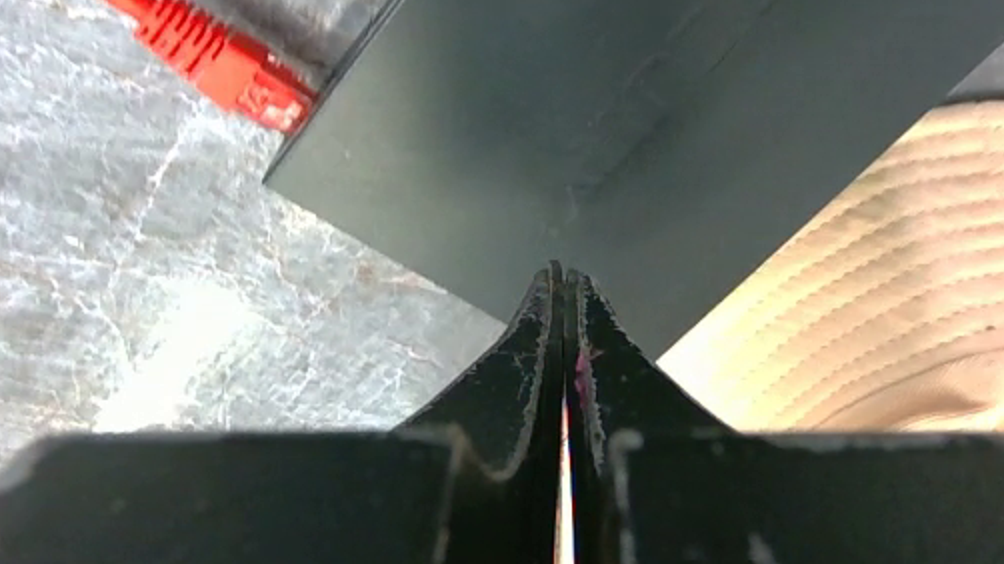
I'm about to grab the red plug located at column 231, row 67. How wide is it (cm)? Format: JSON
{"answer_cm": 1.4}
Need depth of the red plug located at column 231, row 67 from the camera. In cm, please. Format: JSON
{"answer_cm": 15.1}
